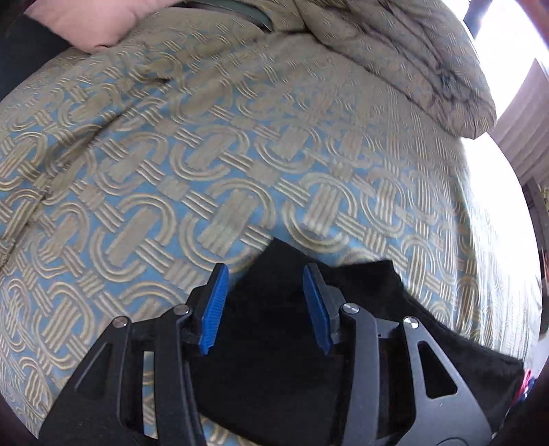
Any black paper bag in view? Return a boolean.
false
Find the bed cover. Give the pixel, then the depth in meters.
206,178, 0.191 meters
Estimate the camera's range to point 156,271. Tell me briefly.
0.144 meters from the camera.
